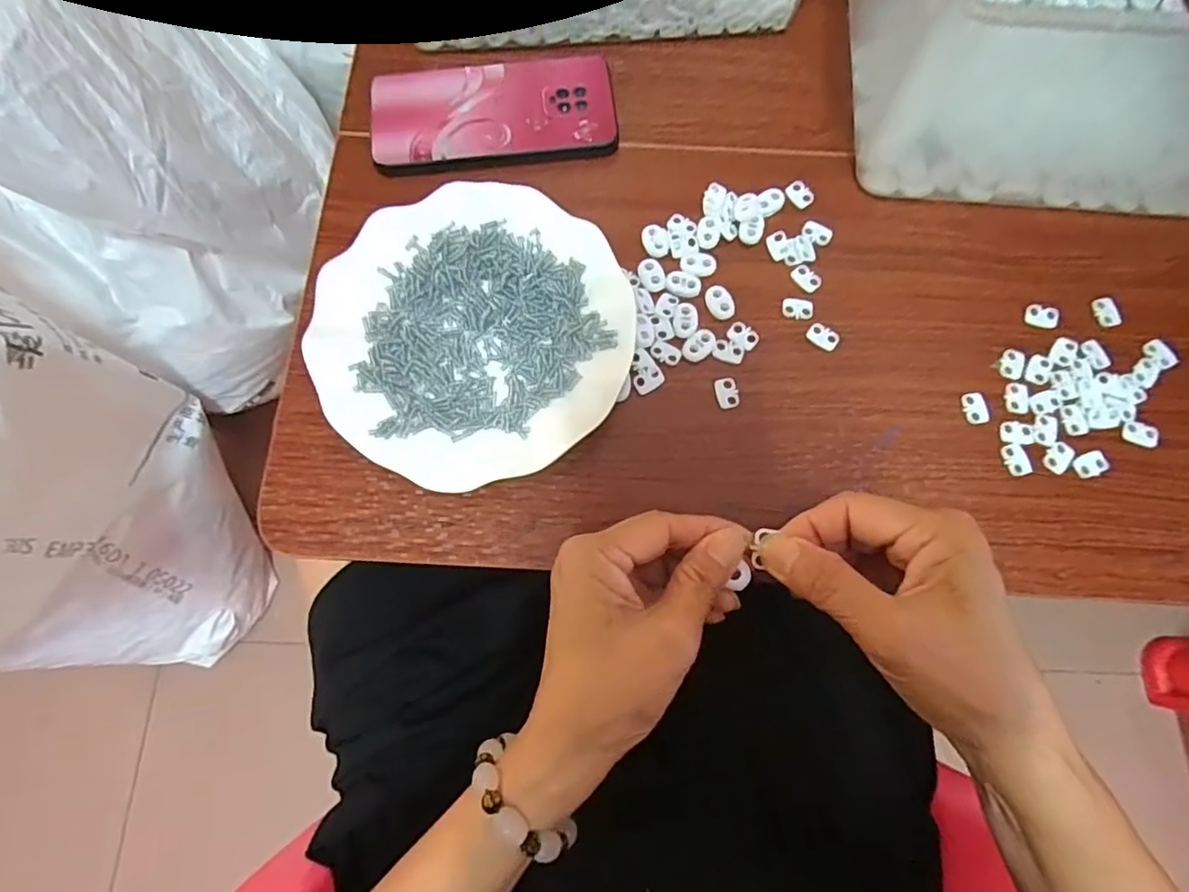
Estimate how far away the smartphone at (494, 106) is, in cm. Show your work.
Opposite edges: (370, 123), (614, 103)
Actual size across the line of sight ≈ 16.7 cm
Size in the image = √((614 - 370)² + (123 - 103)²) = 245 px
Focal length ≈ 590 px
Depth = focal length × actual size / size in the image = 590 × 16.7 / 245 = 40.2 cm
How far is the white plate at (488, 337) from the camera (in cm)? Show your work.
Opposite edges: (302, 337), (636, 337)
Actual size across the line of sight ≈ 19.8 cm
Size in the image = 636 - 302 = 334 px
Depth = focal length × actual size / size in the image = 590 × 19.8 / 334 = 35.0 cm
